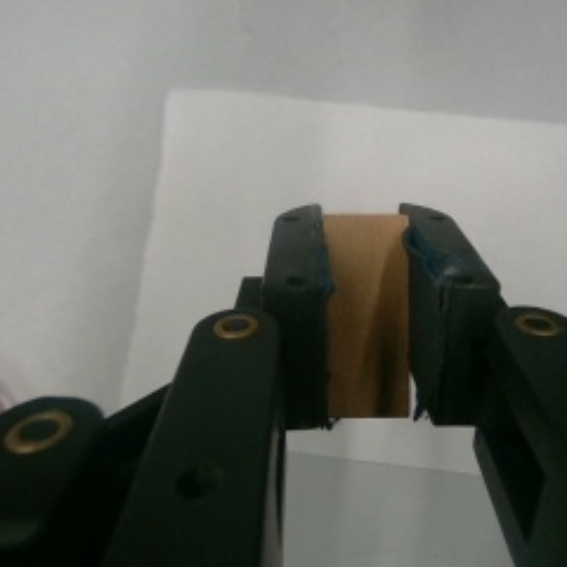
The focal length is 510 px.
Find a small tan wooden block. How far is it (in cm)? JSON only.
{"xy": [369, 301], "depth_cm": 9.5}
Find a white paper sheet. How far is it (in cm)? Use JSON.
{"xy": [539, 183], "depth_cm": 14.9}
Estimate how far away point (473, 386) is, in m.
0.08
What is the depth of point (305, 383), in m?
0.08
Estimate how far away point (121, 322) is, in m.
0.15
